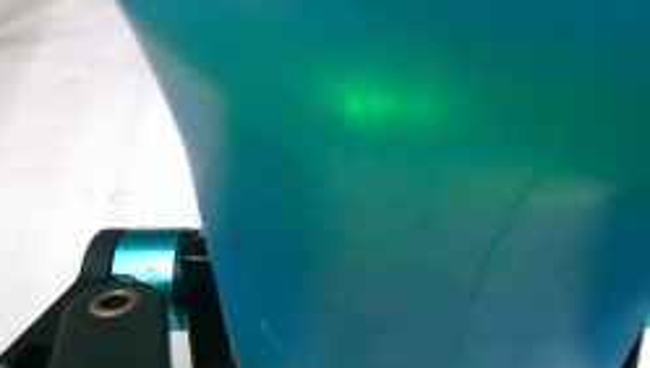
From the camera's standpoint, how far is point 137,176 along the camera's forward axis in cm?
23.7

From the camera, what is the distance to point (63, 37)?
299mm

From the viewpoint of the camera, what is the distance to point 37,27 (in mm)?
307

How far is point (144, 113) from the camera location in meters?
0.262

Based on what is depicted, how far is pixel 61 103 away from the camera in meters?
0.266

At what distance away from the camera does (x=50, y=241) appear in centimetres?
21.6

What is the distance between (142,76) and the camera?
0.278m

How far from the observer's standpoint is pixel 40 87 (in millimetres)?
274

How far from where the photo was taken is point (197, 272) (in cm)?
8.5
